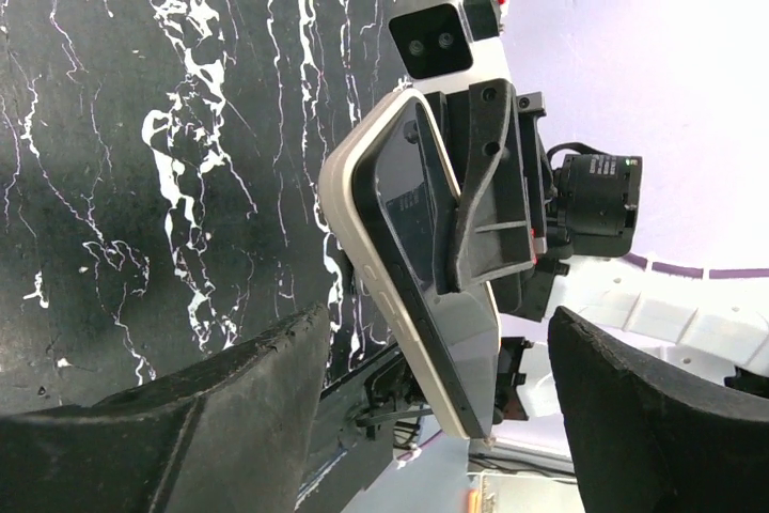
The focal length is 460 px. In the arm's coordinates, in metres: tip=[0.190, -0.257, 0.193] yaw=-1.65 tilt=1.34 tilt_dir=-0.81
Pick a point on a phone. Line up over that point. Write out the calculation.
Phone: pixel (388, 187)
Spot straight below the gripper: (72, 289)
Gap right in the picture ≈ -0.008 m (measured parallel to the ground, though from here the point appears right of the landing spot)
Gap up in the picture ≈ 0.040 m
Picture right, in the arm's axes = (cos(yaw), sin(yaw)) = (cos(-1.65), sin(-1.65)) = (-0.079, -0.997)
Picture up, in the arm's axes = (-sin(yaw), cos(yaw)) = (0.997, -0.079)
Move = gap right × picture right + gap up × picture up = -0.008 × (-0.079, -0.997) + 0.040 × (0.997, -0.079) = (0.041, 0.005) m
Goal = tip + move = (0.190, -0.257) + (0.041, 0.005) = (0.231, -0.252) m
Length of the move = √(0.041² + 0.005²) = 0.041 m
Lined up before the move (within 0.02 m)? 0.041 ≥ 0.02, so no
